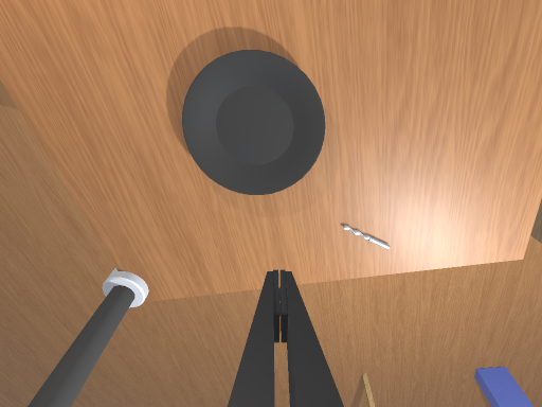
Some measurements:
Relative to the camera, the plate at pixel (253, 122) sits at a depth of 40.5 cm.
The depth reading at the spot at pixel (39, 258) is 174.9 cm.
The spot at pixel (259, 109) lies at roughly 39.6 cm from the camera.
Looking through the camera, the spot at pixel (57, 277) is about 182.5 cm away.
